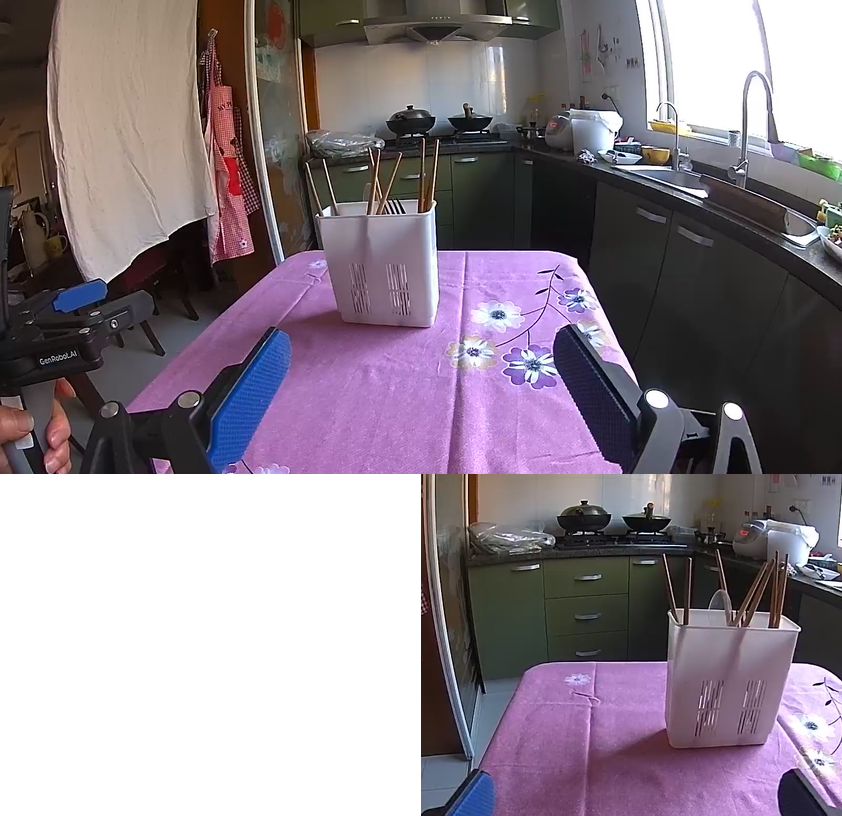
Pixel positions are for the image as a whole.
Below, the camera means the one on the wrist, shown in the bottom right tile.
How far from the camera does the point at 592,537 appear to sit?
2002mm

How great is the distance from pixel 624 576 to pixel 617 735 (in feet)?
5.10

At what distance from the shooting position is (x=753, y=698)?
376mm

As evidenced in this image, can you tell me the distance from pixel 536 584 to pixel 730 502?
1.48 m

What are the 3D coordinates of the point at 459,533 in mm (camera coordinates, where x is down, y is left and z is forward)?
(-594, 882, 1552)

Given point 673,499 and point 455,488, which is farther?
point 673,499

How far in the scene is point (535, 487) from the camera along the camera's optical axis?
6.665ft

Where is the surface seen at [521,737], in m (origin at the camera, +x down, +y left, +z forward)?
(0.117, 0.143, 0.415)

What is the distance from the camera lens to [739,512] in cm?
217.7

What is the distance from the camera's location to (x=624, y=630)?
2.02 meters

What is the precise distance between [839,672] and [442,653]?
1.44 m

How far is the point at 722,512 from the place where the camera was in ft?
7.80

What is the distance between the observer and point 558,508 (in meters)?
2.12

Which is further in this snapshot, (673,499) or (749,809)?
(673,499)

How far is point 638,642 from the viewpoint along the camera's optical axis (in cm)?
208.1

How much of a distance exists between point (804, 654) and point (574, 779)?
112.4 cm

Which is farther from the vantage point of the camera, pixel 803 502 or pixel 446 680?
pixel 803 502

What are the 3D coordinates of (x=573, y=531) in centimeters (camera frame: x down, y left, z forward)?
(-68.6, 34.3, 196.3)

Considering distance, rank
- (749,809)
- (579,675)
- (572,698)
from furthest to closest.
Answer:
(579,675) > (572,698) > (749,809)

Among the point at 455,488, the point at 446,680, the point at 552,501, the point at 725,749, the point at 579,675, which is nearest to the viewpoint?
the point at 725,749

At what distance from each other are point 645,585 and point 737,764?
5.409 feet

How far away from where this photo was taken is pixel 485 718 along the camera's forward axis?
1.67m

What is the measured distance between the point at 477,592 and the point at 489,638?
0.28m
